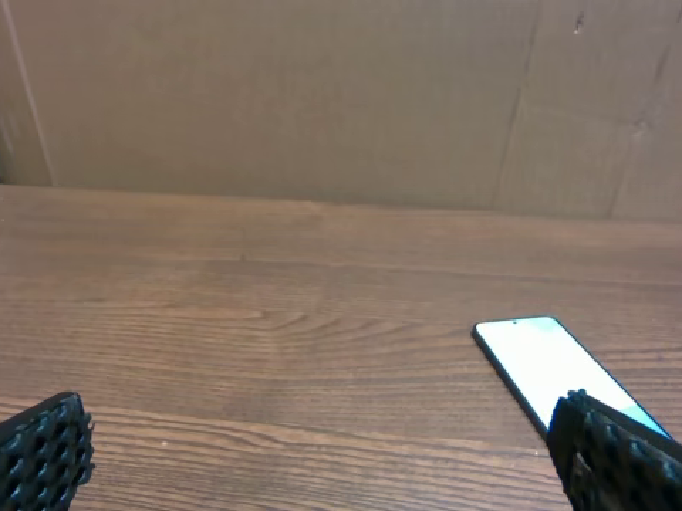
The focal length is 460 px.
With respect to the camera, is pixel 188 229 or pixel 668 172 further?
pixel 668 172

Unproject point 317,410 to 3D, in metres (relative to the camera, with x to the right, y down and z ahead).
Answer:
(-0.016, 0.105, 0.311)

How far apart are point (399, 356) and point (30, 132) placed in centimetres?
60.8

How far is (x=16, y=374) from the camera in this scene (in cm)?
32.2

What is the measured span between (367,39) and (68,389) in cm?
46.3

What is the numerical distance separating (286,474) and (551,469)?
0.521ft

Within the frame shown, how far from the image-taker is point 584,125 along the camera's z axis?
55.9cm

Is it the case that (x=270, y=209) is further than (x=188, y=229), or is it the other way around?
(x=270, y=209)

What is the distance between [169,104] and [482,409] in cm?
51.4

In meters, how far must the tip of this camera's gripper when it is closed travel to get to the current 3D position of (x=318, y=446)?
0.210

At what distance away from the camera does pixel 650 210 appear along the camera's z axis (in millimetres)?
605

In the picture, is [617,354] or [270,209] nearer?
[617,354]

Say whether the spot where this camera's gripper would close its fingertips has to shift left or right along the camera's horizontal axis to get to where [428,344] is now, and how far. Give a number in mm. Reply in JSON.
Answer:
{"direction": "right", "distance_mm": 77}

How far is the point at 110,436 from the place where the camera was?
28.2 centimetres

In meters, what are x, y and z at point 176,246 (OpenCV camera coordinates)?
(-0.182, -0.010, 0.501)

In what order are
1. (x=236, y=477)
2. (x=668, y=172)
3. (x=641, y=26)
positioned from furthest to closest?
(x=668, y=172) > (x=641, y=26) > (x=236, y=477)

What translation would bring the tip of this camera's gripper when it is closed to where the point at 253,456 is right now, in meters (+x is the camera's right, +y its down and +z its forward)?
(-0.046, 0.089, 0.182)

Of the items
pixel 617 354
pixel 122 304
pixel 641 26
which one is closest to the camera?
pixel 617 354

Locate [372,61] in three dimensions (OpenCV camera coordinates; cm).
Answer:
(3.7, -22.7, 54.2)

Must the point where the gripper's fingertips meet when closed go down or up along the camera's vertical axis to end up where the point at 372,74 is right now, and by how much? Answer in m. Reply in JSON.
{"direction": "up", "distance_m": 0.248}

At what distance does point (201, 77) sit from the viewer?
1.857 feet

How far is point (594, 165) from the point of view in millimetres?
582

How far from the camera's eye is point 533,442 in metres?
0.299

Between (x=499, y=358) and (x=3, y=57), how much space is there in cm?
69.5

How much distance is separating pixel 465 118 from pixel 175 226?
37.2 centimetres

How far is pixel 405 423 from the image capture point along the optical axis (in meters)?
0.306

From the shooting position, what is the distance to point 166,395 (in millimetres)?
315
